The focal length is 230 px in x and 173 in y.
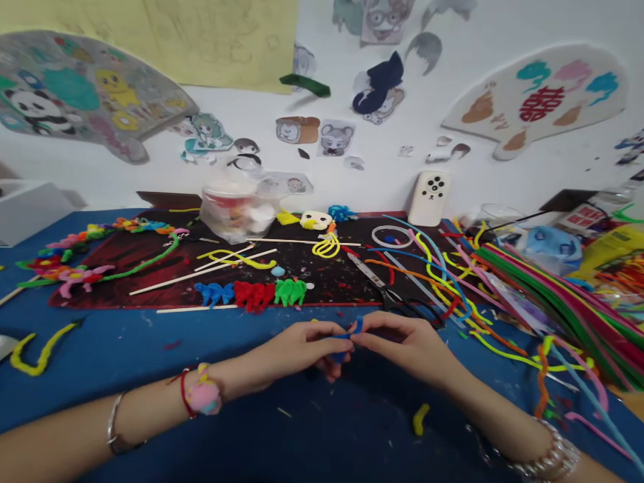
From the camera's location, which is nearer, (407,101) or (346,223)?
(407,101)

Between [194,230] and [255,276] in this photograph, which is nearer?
[255,276]

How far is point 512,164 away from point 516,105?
0.17 meters

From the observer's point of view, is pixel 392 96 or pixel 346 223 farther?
pixel 346 223

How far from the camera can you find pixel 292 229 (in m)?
0.51

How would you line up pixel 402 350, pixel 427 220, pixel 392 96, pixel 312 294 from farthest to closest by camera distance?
pixel 427 220 > pixel 392 96 > pixel 312 294 > pixel 402 350

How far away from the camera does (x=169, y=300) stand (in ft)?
1.08

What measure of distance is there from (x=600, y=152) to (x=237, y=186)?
0.81 metres

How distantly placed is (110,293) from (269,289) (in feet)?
0.75

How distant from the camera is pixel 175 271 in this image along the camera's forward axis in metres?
0.37

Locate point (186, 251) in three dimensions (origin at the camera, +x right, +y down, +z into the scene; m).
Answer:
(-0.238, 0.024, 0.403)

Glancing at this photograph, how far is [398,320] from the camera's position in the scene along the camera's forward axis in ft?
0.84

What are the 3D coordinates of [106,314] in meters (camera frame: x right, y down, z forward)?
(-0.290, 0.130, 0.305)

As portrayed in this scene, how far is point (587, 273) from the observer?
553 millimetres

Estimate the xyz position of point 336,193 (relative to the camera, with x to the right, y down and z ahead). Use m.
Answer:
(0.035, -0.156, 0.571)

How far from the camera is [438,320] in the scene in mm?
356

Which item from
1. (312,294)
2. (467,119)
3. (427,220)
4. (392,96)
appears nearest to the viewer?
(312,294)

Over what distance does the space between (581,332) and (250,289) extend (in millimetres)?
498

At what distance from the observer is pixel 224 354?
0.939 ft

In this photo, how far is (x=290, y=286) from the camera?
0.36 metres

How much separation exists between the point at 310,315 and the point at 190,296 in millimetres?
182

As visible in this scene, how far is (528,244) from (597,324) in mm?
280

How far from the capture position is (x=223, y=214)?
406 mm
